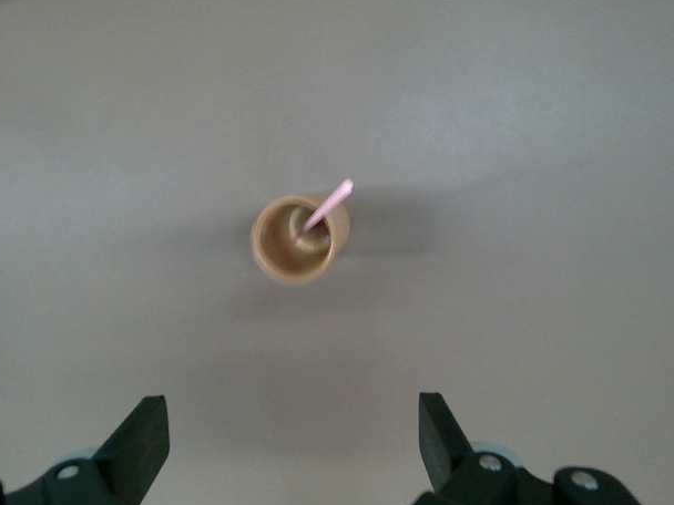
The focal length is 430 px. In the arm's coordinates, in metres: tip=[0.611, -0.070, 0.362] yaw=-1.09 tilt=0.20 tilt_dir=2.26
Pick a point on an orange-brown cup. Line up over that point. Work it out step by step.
Orange-brown cup: pixel (293, 257)
Where the gripper would land: (370, 247)
Gap right in the image ≈ -0.084 m
Gap up in the image ≈ -0.005 m
Image right, in the arm's axes = (cos(yaw), sin(yaw)) = (cos(-1.09), sin(-1.09)) = (0.462, -0.887)
Image up, in the arm's axes = (-sin(yaw), cos(yaw)) = (0.887, 0.462)
Move = gap right × image right + gap up × image up = -0.084 × (0.462, -0.887) + (-0.005) × (0.887, 0.462) = (-0.043, 0.072) m
New position = tip + move = (0.611, -0.070) + (-0.043, 0.072) = (0.568, 0.002) m
Length of the move = √((-0.043)² + 0.072²) = 0.084 m
Lined up to begin with (within 0.02 m)? 0.084 ≥ 0.02, so no
